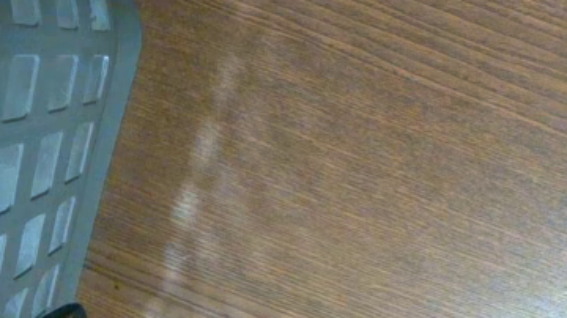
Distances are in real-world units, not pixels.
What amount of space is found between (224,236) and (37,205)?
0.316ft

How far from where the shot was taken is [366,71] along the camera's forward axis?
0.25 m

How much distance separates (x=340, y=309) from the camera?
0.898ft

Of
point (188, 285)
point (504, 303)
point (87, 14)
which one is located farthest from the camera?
point (188, 285)

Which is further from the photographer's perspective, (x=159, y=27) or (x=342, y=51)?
(x=159, y=27)

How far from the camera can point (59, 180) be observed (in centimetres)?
23.2

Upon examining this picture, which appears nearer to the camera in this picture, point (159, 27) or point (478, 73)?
point (478, 73)

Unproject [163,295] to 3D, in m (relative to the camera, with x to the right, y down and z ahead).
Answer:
(-0.068, 0.078, 0.304)

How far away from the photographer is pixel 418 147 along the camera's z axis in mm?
246

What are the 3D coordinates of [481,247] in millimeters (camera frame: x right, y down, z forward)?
(98, 44, 246)

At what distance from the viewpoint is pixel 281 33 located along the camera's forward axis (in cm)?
25.6

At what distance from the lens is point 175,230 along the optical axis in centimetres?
29.4

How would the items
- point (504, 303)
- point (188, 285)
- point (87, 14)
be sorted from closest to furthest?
point (87, 14) < point (504, 303) < point (188, 285)

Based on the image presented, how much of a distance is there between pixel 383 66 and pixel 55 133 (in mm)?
145

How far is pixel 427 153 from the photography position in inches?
9.65

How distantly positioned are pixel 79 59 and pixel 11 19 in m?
0.04

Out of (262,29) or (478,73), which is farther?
(262,29)

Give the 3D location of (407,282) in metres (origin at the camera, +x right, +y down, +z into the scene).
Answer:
(0.064, 0.064, 0.260)

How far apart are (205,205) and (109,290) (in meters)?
0.08

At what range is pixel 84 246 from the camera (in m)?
0.30

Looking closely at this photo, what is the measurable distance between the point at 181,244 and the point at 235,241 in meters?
0.03

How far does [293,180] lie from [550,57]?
13.8 cm

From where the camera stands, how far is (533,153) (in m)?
0.23
